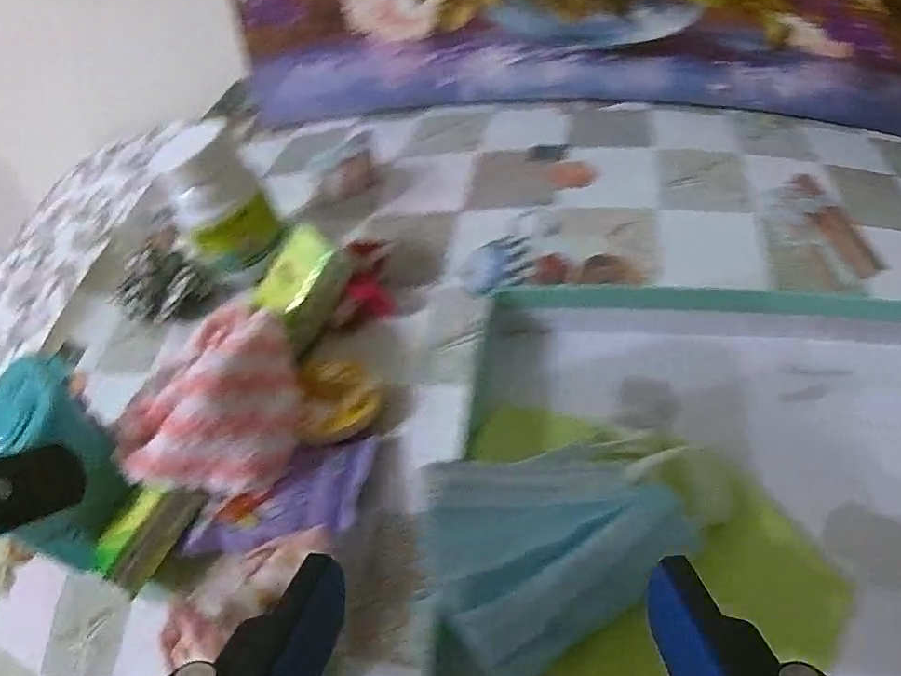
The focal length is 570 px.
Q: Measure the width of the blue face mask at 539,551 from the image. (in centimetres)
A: The blue face mask at 539,551: about 7 centimetres.
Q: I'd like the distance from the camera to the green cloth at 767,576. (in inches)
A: 8 inches, roughly.
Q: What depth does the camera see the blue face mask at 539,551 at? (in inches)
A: Maybe 7 inches.
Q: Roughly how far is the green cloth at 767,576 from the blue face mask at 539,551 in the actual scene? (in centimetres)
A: Estimated: 9 centimetres.
